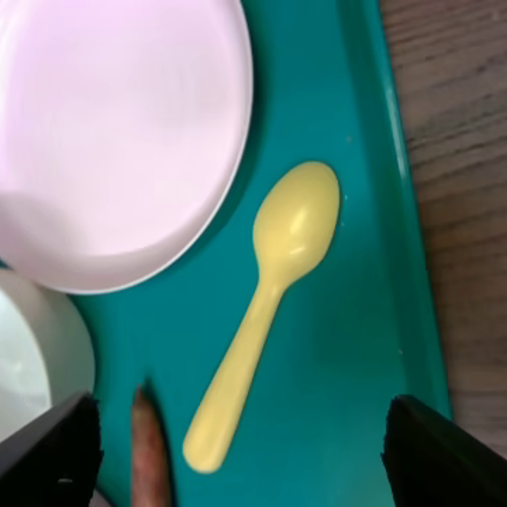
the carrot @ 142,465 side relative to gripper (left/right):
Left.
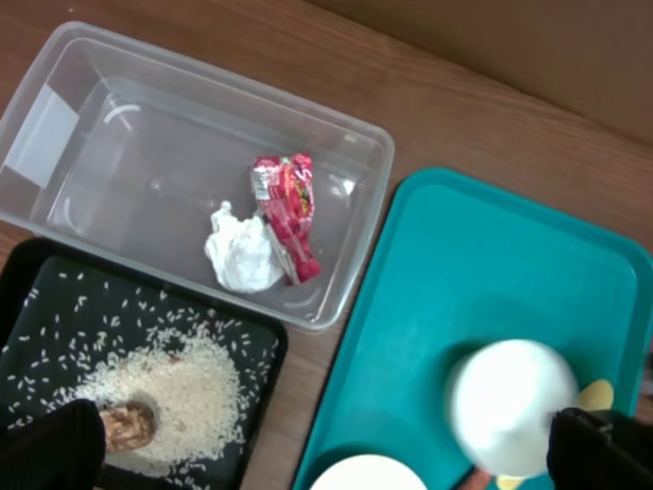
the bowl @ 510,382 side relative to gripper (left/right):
Right.
